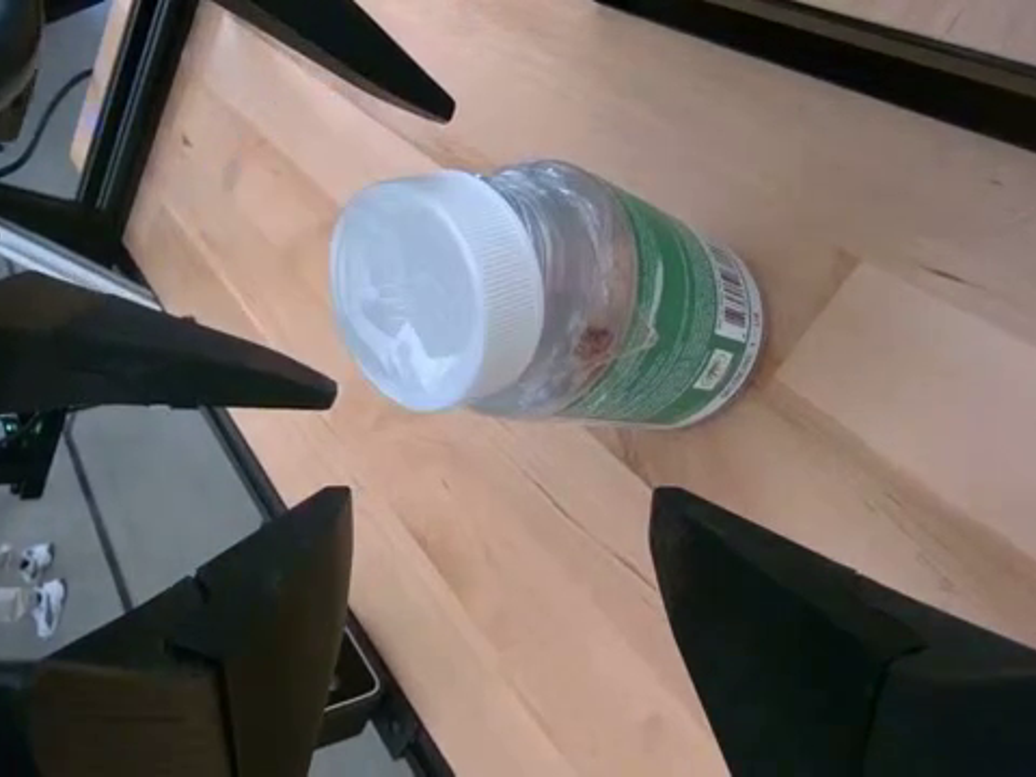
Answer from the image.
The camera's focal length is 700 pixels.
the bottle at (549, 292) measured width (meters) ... 0.057
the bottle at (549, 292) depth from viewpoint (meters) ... 0.139
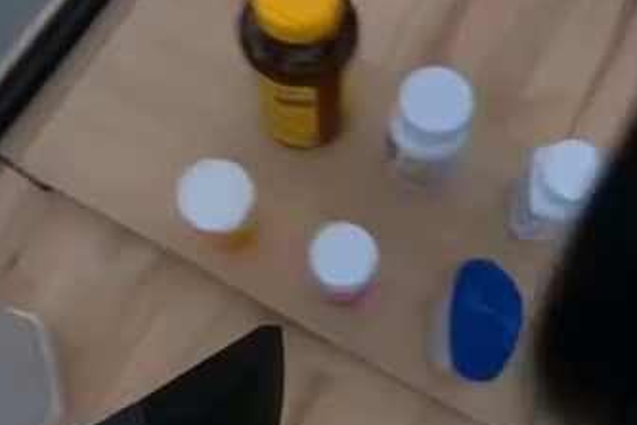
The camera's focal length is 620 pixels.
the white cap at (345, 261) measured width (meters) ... 0.038
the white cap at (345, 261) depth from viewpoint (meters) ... 0.354
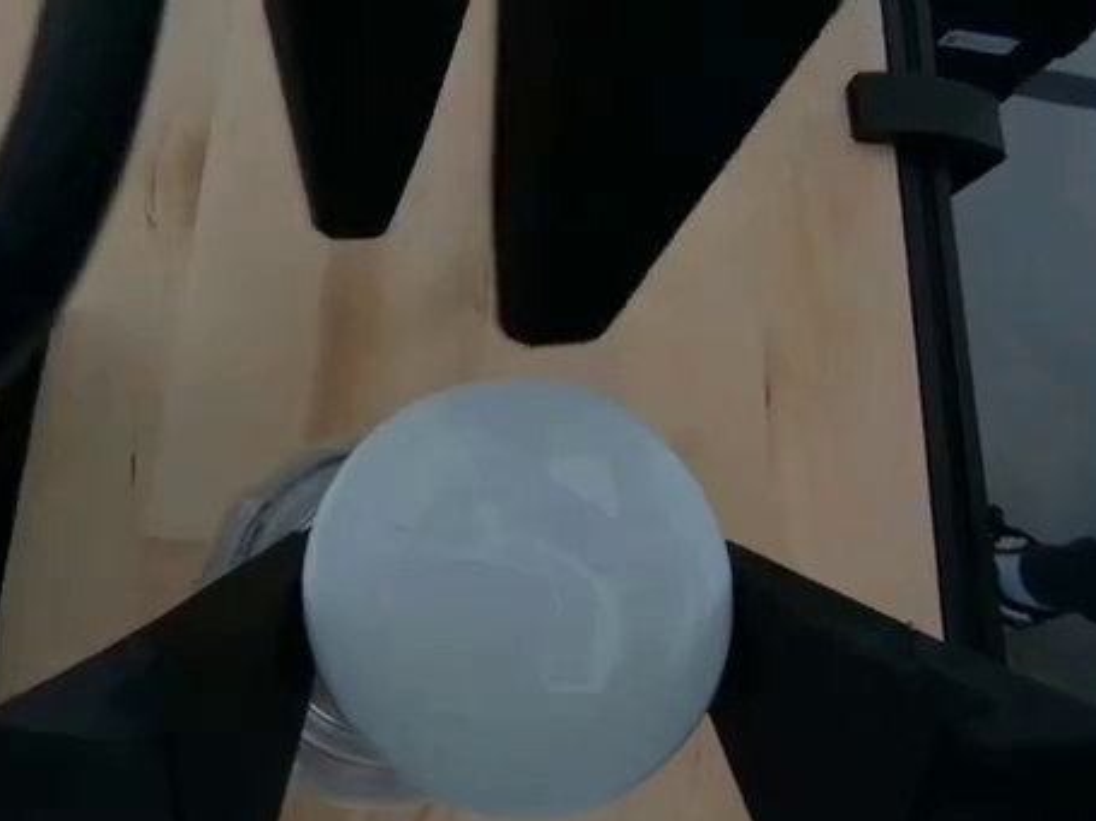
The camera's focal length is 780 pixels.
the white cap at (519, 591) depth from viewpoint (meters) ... 0.085
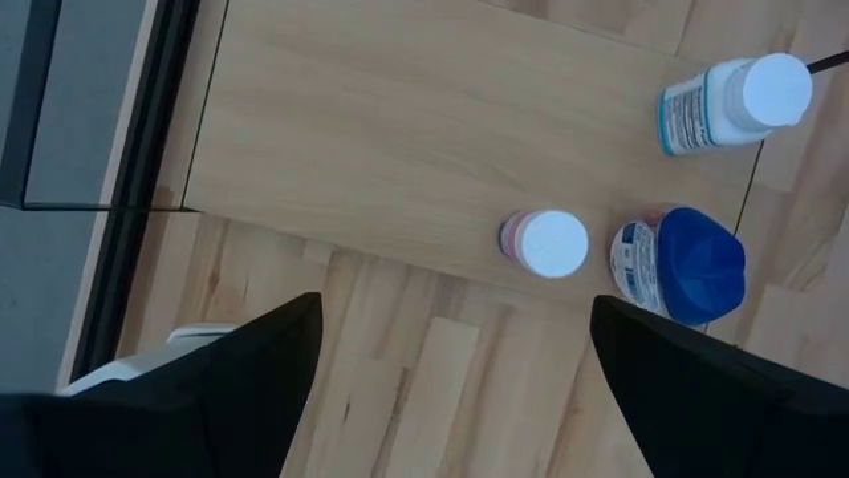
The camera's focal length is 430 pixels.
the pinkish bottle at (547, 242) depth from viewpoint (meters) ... 0.239
